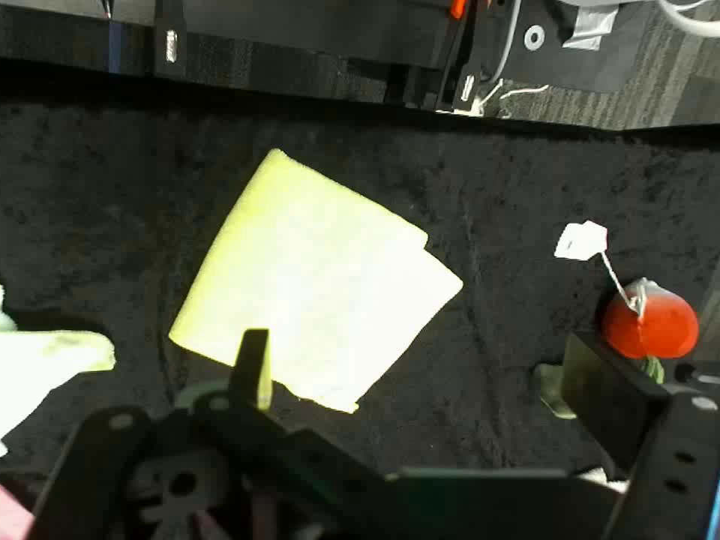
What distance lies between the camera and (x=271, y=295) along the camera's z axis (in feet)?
1.360

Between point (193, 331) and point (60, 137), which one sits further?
point (193, 331)

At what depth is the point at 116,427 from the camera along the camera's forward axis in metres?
0.100

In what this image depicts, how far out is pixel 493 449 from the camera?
59.1 centimetres

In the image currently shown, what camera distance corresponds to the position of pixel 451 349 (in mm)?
520

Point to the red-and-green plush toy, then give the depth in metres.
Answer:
(650,327), 0.564 metres

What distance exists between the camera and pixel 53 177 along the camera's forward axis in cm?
34.8

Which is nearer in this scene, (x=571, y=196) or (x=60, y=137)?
(x=60, y=137)

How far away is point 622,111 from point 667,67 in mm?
172

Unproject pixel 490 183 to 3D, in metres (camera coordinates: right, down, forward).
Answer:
(0.108, -0.072, 0.471)

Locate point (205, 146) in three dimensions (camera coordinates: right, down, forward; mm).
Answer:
(-108, -86, 376)

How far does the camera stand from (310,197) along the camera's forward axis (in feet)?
1.311

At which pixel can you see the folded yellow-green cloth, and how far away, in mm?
(313, 277), 425 mm

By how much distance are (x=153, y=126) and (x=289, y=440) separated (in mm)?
320

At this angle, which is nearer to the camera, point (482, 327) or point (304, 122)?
point (304, 122)

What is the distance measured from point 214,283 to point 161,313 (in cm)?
5.1

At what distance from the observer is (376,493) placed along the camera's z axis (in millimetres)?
82

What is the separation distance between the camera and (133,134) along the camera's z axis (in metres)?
0.357

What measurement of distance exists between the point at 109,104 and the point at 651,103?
1.715 meters
